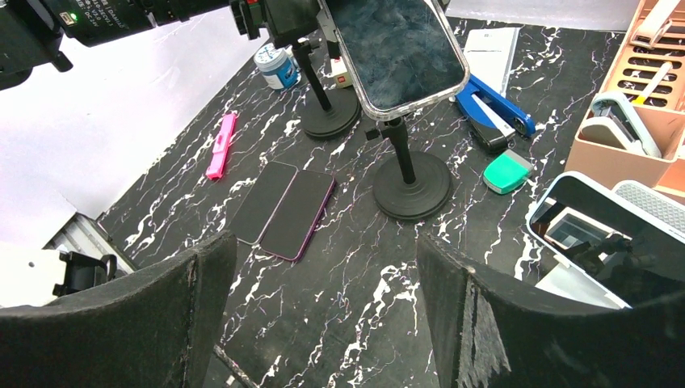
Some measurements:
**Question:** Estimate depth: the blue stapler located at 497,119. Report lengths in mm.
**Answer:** 486 mm

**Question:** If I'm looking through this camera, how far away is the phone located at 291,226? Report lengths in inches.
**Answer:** 20.8 in

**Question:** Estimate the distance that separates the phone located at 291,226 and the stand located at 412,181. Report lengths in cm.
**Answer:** 19.1 cm

